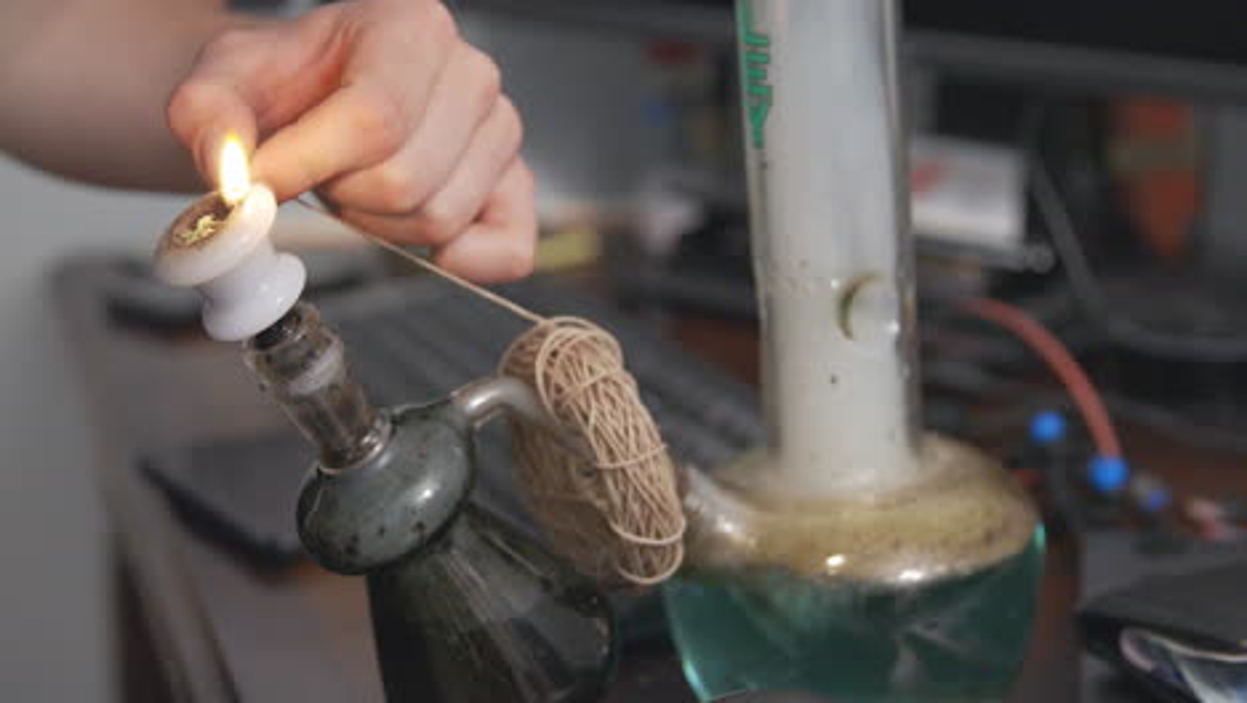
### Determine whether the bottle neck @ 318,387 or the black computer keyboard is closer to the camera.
The bottle neck is the nearer one.

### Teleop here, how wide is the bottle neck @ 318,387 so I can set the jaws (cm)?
Something like 2.8 centimeters.

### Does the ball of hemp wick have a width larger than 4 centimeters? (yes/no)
Yes.

